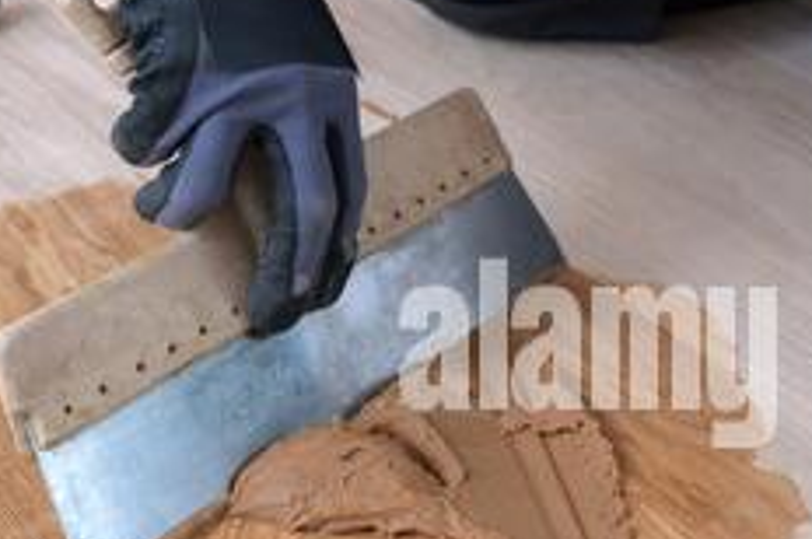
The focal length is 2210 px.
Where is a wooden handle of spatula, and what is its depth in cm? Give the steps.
Location: (211, 281)
Edges: (8, 400), (491, 127)
Size in pixels = √((491 - 8)² + (400 - 127)²) = 555 px
Real size ≈ 33.7 cm
Depth = focal length · real size / size in pixels = 2210 · 33.7 / 555 = 134.2 cm
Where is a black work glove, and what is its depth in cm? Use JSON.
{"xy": [239, 96], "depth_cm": 132.0}
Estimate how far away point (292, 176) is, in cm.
133.5
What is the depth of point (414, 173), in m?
1.477
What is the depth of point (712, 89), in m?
1.893
